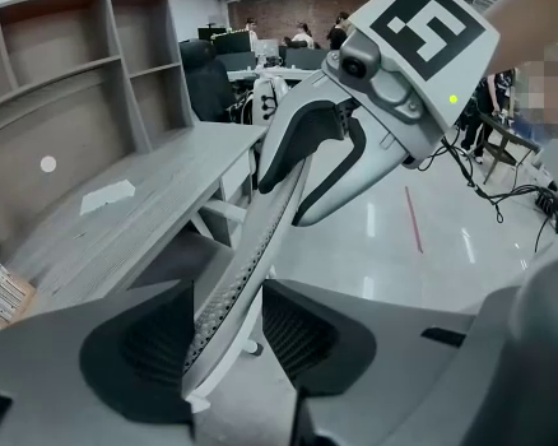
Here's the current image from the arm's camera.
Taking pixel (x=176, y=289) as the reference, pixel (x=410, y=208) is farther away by 137 centimetres.
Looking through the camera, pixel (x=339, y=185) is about 14 centimetres away.
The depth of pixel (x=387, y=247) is 122 centimetres.
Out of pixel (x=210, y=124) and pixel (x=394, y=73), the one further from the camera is pixel (x=210, y=124).
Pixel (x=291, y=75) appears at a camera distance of 195 centimetres.
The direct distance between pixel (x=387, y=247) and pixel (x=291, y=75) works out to 213 centimetres.
